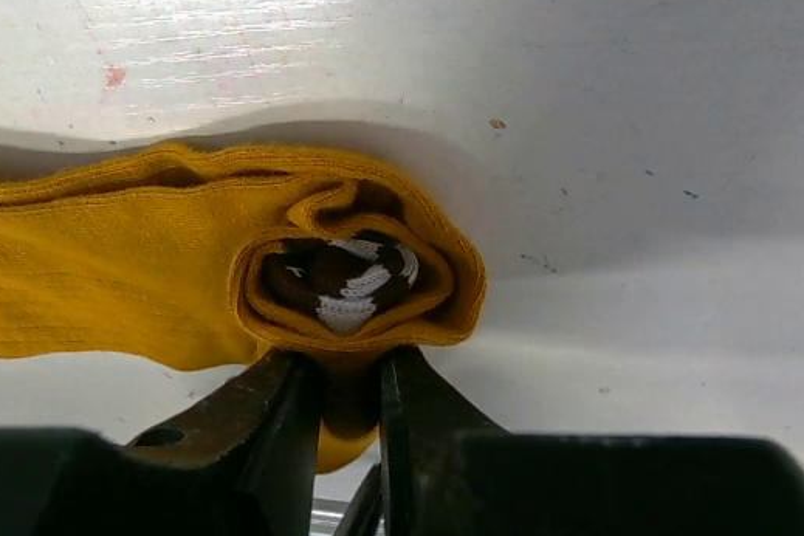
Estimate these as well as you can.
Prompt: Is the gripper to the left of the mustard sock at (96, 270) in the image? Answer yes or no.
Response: no

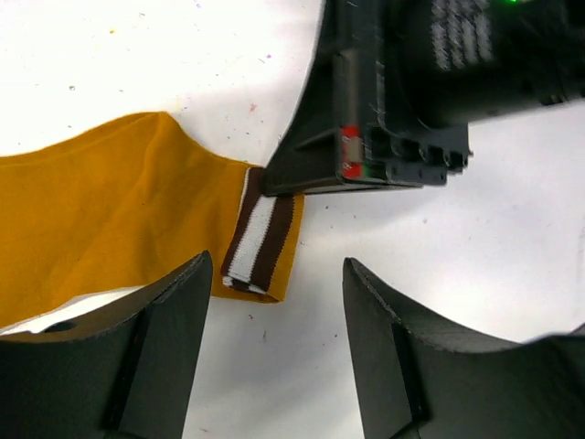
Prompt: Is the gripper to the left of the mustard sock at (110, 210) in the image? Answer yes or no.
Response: no

